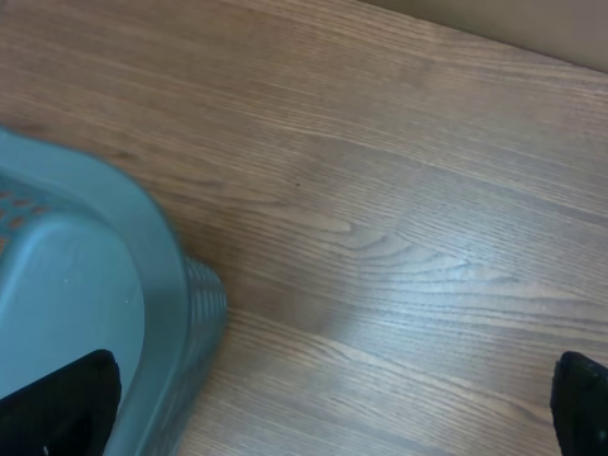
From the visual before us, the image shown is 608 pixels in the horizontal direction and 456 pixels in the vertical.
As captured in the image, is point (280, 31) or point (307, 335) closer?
point (307, 335)

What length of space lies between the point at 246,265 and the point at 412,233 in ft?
0.597

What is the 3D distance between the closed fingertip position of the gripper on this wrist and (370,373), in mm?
354

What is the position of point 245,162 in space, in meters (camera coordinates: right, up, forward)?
(-0.065, 0.072, 0.463)

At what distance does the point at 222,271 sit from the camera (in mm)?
449

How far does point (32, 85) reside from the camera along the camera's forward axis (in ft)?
1.627

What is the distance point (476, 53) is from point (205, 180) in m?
0.340

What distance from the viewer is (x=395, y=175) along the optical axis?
44.8cm

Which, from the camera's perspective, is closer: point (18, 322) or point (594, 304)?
point (594, 304)

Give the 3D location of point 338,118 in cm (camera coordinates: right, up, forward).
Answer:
(4.0, 12.3, 46.1)

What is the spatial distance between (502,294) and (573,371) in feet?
1.245

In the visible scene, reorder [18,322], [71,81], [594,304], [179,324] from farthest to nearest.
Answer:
[71,81]
[18,322]
[594,304]
[179,324]

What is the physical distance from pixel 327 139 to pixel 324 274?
0.149 meters

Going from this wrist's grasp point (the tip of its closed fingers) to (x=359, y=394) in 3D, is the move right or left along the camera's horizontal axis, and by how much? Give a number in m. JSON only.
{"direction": "right", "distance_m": 0.052}

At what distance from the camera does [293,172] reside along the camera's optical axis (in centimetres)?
45.7

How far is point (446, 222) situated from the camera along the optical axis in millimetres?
437

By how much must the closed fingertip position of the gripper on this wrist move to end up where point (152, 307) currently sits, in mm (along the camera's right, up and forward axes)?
(-65, 3, 71)

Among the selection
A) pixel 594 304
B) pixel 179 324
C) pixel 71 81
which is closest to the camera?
pixel 179 324

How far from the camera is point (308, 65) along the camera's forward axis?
47.2 cm

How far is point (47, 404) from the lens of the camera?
0.245ft

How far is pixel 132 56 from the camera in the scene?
0.491 meters

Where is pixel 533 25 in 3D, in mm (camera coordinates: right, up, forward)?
(246, 216, 422)

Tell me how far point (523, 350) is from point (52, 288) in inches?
19.52

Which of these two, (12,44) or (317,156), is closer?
(317,156)

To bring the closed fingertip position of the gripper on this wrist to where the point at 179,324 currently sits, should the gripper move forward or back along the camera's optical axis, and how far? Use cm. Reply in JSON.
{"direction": "forward", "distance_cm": 6.9}

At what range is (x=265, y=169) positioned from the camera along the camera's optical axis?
46.0 centimetres

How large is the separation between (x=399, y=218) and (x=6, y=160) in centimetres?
34.8
